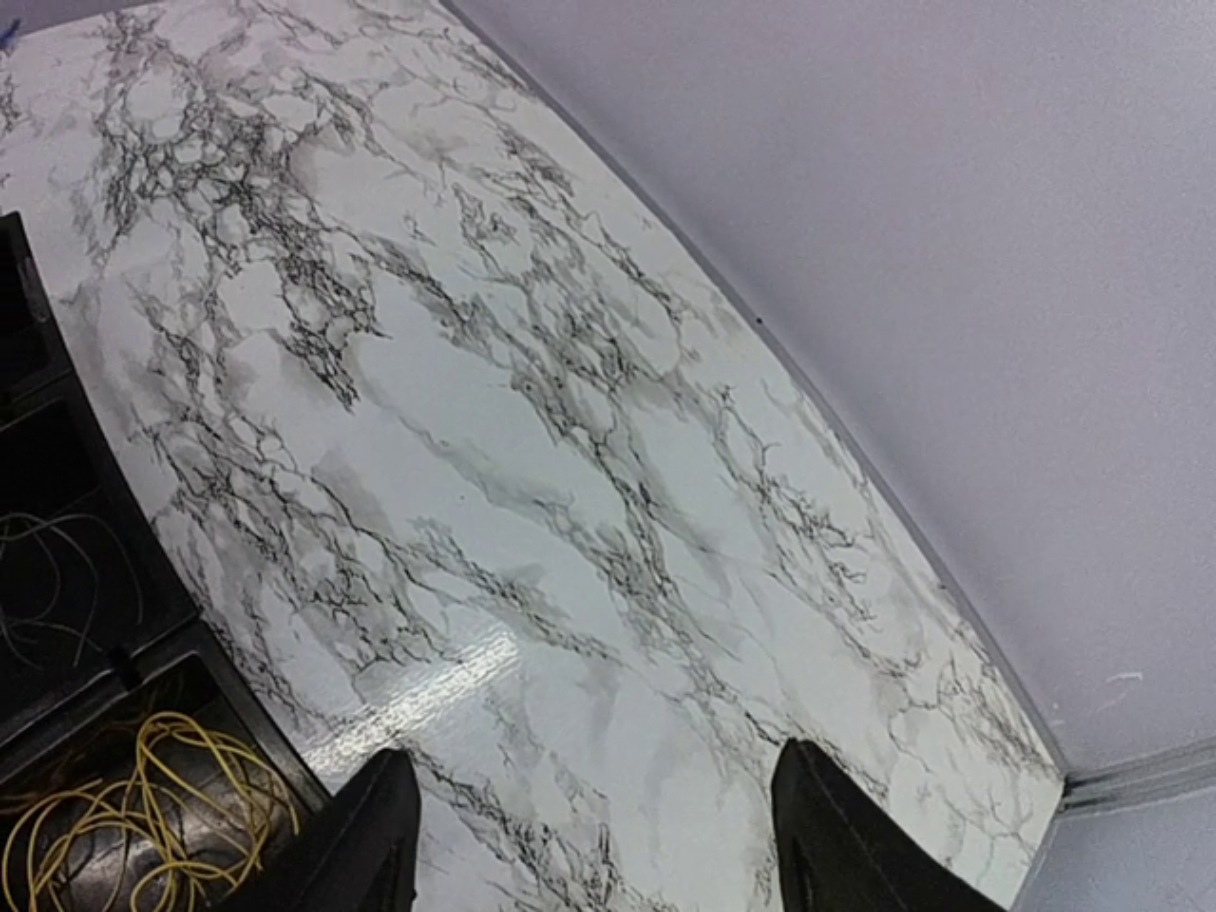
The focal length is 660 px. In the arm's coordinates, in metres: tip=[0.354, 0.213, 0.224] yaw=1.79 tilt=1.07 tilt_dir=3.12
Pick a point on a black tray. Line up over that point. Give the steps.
Black tray: at (61, 475)
Where the gripper would land: (412, 801)
Error right in the picture ≈ -0.192 m
Error up in the picture ≈ 0.114 m
Picture right, in the arm's axes = (cos(yaw), sin(yaw)) = (cos(1.79), sin(1.79)) = (-0.217, 0.976)
Picture up, in the arm's axes = (-sin(yaw), cos(yaw)) = (-0.976, -0.217)
Move = error right × picture right + error up × picture up = -0.192 × (-0.217, 0.976) + 0.114 × (-0.976, -0.217) = (-0.070, -0.212) m
Goal = tip + move = (0.354, 0.213) + (-0.070, -0.212) = (0.284, 0.001) m
Length of the move = √((-0.070)² + (-0.212)²) = 0.223 m
Lined up before moving (within 0.02 m)? 0.223 ≥ 0.02, so no
